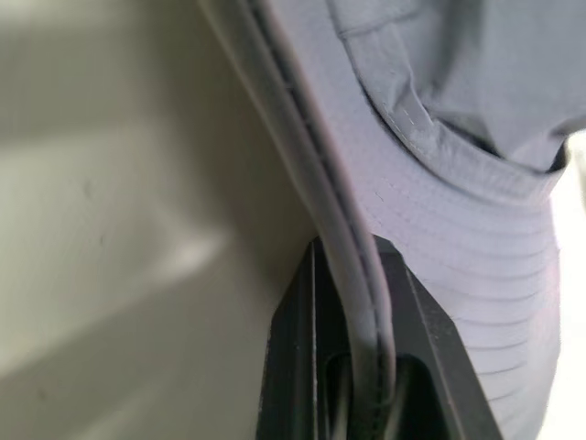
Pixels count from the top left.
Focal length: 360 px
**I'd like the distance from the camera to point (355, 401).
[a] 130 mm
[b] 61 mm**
b

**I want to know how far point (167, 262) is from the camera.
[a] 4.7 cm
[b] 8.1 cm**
b

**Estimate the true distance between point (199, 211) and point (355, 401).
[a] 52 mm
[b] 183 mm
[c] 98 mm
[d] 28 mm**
a

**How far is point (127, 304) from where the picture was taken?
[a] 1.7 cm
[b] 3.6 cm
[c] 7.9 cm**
c

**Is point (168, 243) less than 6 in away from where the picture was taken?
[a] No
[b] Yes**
b

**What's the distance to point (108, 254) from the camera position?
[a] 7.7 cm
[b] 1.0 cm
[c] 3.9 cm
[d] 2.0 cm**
a

